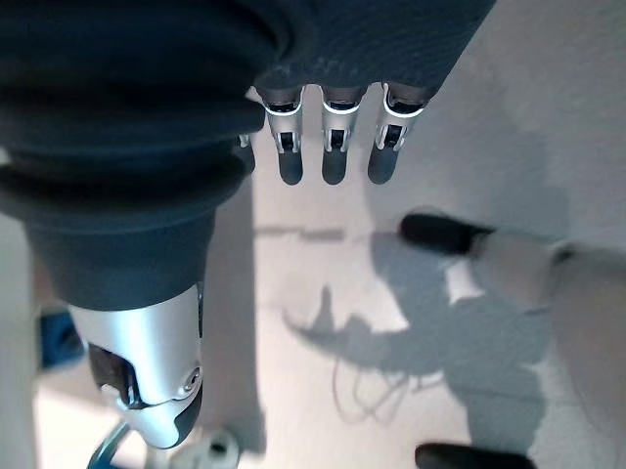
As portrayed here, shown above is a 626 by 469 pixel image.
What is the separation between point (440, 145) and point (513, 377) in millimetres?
435

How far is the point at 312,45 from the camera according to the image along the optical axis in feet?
0.259

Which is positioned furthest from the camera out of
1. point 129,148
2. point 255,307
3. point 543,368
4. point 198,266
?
point 255,307

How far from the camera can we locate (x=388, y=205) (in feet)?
1.989

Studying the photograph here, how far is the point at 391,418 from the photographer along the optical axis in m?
0.601

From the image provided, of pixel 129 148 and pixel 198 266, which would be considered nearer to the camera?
pixel 129 148

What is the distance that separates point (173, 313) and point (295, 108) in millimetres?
120

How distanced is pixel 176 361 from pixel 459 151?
62.4 centimetres

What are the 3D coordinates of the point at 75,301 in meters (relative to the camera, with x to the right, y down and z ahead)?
(-0.046, 0.011, 0.065)

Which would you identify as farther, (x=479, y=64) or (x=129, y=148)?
(x=479, y=64)

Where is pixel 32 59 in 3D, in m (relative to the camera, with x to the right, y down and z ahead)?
(-0.037, -0.026, 0.042)

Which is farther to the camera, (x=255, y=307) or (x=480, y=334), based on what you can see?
(x=255, y=307)

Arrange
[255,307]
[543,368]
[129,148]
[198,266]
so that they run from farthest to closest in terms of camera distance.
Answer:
1. [255,307]
2. [543,368]
3. [198,266]
4. [129,148]

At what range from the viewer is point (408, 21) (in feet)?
0.266

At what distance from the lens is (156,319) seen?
71mm

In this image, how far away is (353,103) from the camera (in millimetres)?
153

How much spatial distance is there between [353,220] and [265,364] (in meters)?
0.371

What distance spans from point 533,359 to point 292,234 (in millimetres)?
489

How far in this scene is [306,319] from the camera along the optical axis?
2.149ft

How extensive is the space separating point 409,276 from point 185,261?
0.577 metres

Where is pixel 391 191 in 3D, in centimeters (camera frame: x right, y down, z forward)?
(18.3, -11.3, 60.5)

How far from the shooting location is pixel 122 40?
0.142 ft

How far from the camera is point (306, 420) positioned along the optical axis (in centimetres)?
65.3
